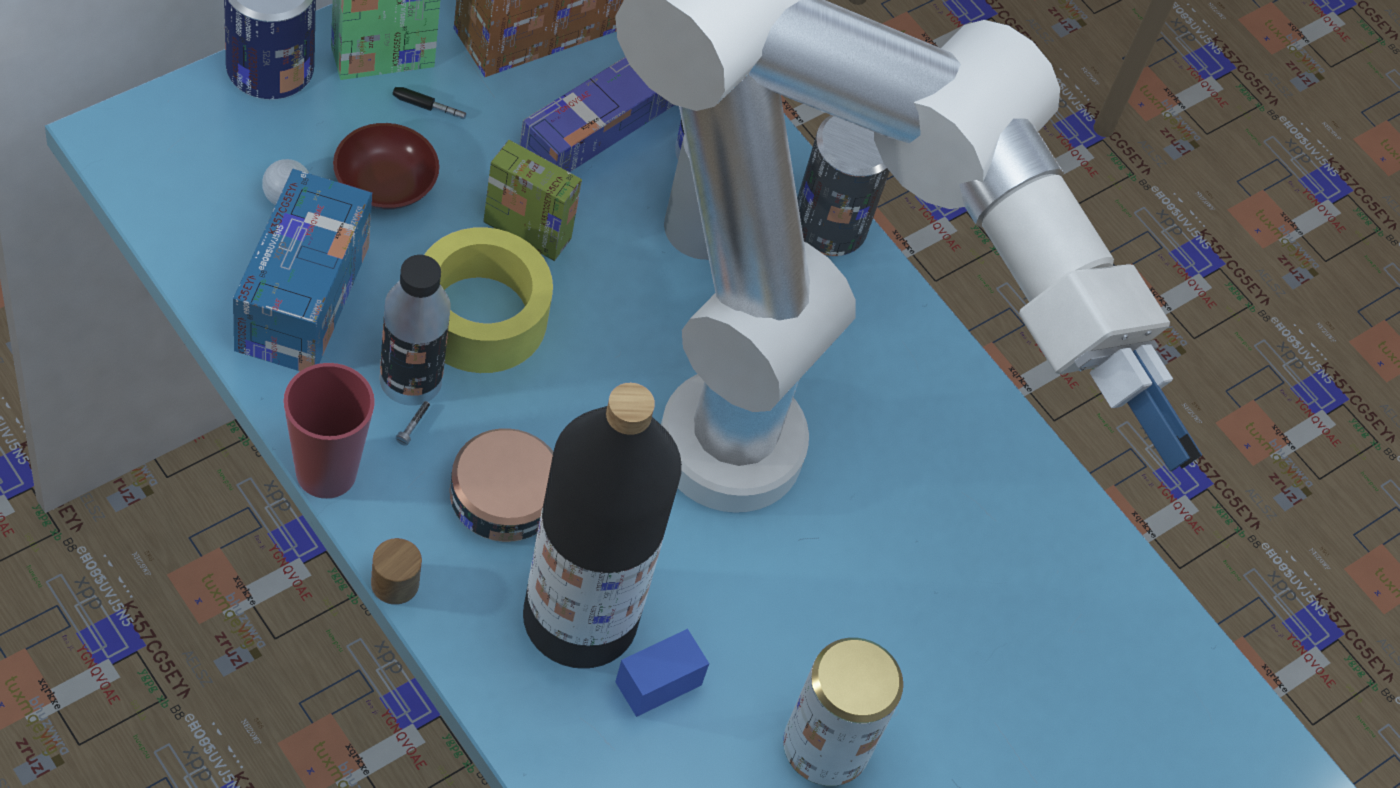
> Estimate depth: the bolt seen at (411, 426). Roughly is fine.
Along the camera's viewing axis, the bolt seen at (411, 426) is 191 cm out.
> is the can seen at (842, 711) more distant from the lens than the bowl seen at (387, 164)
True or false?
False.
> Find the distance between the spot at pixel (750, 40) and the camera. Roughly is fine.
In this image, the depth of the spot at pixel (750, 40) is roughly 156 cm.
> Find the real distance, not the image one, between the spot at pixel (392, 531) and the bolt seen at (411, 426). Roughly is fine.
The Euclidean distance from the spot at pixel (392, 531) to the bolt seen at (411, 426) measures 9 cm.
> The spot at pixel (251, 454) closer than the spot at pixel (296, 343)? True or false?
False.
> What's the range from the camera to the spot at pixel (392, 531)? Roughly is fine.
From where the picture was taken, the spot at pixel (392, 531) is about 187 cm away.
> Quick sanity check: the spot at pixel (1273, 441) more than 100 cm out from the camera? True or false?
True.
